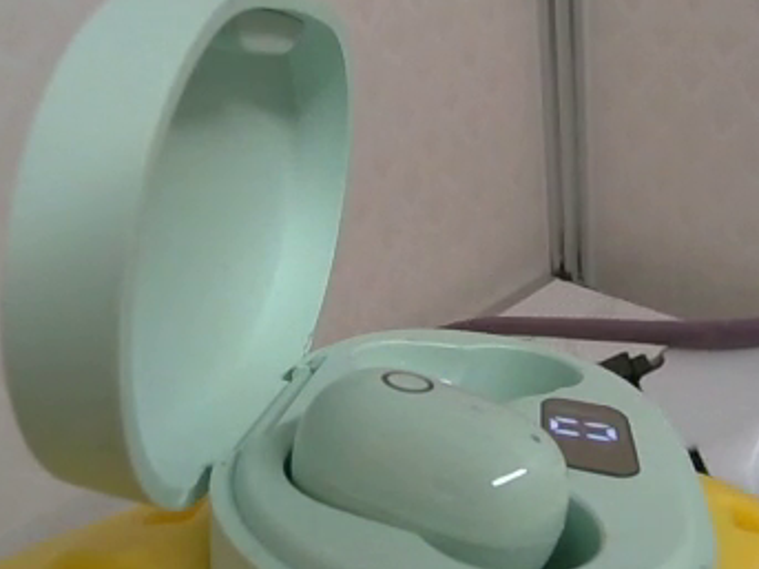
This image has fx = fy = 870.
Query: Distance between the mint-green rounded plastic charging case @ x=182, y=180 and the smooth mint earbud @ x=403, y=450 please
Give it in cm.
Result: 3.0 centimeters
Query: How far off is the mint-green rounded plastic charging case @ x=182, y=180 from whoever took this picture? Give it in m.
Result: 0.073 meters
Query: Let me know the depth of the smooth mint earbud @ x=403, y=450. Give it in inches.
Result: 2.4 inches
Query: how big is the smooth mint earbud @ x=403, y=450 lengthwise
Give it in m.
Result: 0.021 meters
